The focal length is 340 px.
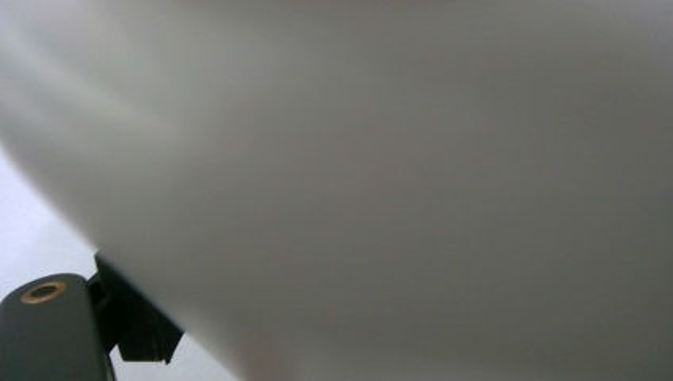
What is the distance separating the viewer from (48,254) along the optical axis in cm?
15.5

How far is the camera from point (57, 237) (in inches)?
6.32

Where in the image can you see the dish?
(397, 197)

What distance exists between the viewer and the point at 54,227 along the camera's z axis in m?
0.16
